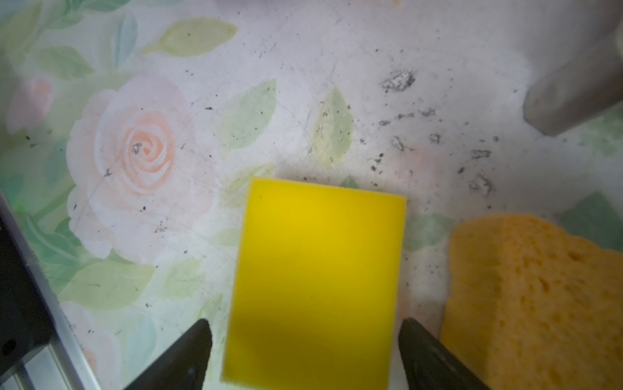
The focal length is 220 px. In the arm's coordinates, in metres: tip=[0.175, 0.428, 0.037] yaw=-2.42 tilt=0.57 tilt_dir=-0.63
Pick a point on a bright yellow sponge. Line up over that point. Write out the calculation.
Bright yellow sponge: pixel (320, 270)
Where the gripper would land: (303, 331)
Gap right in the picture ≈ 0.008 m
Gap up in the picture ≈ 0.025 m
Picture right, in the arm's axes = (cos(yaw), sin(yaw)) = (cos(-2.42), sin(-2.42)) = (-0.751, -0.661)
Picture up, in the arm's axes = (-sin(yaw), cos(yaw)) = (0.661, -0.751)
Move = gap right × picture right + gap up × picture up = 0.008 × (-0.751, -0.661) + 0.025 × (0.661, -0.751) = (0.011, -0.024) m
New position = tip + move = (0.175, 0.428) + (0.011, -0.024) = (0.186, 0.404) m
Distance to move = √(0.011² + (-0.024)²) = 0.026 m
Lined up already (within 0.02 m)? 0.026 ≥ 0.02, so no
